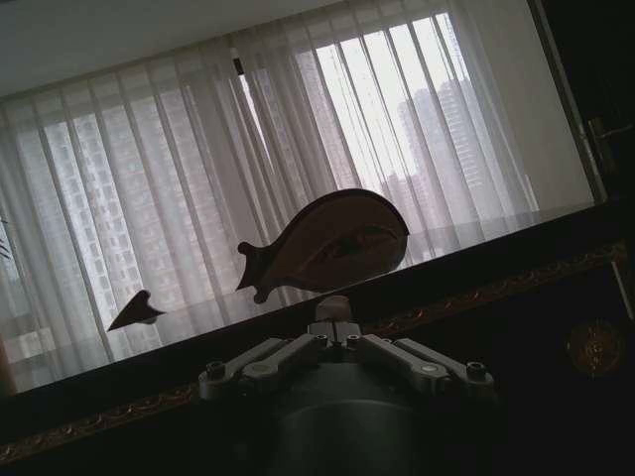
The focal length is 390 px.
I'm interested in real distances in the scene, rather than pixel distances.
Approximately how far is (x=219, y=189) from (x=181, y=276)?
592mm

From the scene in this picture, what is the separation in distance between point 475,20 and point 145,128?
2.029m

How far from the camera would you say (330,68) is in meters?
2.544

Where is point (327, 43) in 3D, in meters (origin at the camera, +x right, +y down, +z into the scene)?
(0.091, -1.303, 2.545)

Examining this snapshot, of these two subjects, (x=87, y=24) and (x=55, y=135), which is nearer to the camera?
(x=87, y=24)

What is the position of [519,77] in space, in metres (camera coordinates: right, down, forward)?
(0.999, -0.793, 1.874)

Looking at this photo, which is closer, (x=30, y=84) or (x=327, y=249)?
(x=327, y=249)

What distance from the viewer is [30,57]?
6.452 ft

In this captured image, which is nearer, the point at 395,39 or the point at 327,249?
the point at 327,249

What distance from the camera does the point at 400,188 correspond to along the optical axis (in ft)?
8.264

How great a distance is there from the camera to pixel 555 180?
1.865 meters

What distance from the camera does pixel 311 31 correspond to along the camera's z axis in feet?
8.344

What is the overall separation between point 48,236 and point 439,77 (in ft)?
8.871

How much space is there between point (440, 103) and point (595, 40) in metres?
1.051

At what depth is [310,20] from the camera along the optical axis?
2545 millimetres

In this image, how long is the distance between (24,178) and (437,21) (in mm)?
2853

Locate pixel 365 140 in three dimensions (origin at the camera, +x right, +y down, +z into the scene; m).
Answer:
(0.335, -0.653, 2.527)

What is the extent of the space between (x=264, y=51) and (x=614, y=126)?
6.487 feet

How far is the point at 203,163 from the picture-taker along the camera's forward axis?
245.5 centimetres

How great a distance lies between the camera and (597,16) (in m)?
1.552

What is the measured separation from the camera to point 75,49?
201.6cm
